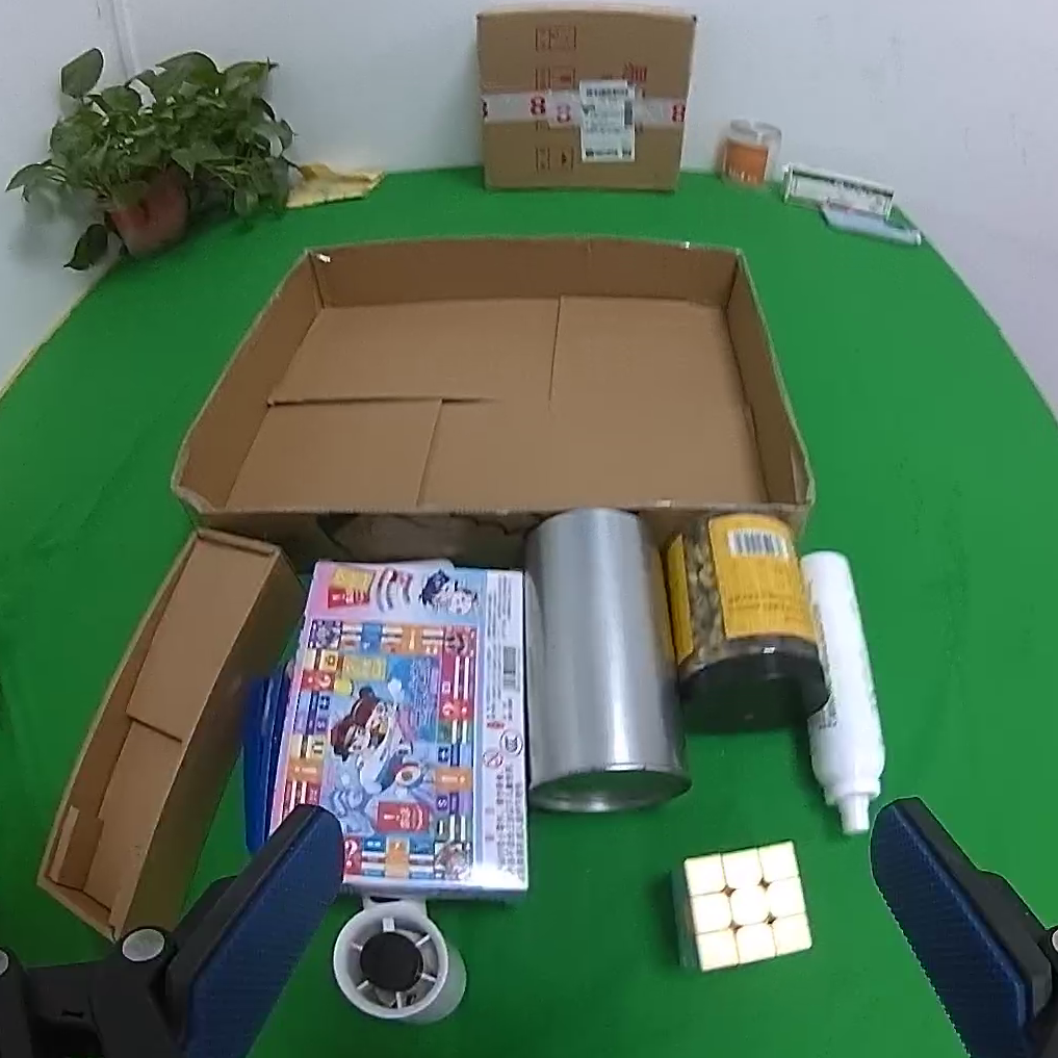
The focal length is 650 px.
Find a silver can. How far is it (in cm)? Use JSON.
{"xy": [604, 668], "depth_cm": 30.0}
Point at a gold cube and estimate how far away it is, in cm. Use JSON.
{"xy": [745, 904], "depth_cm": 27.4}
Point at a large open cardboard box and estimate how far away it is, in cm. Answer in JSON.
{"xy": [771, 387], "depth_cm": 43.9}
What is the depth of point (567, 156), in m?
0.737
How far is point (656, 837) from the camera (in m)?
0.319
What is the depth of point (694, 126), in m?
0.781
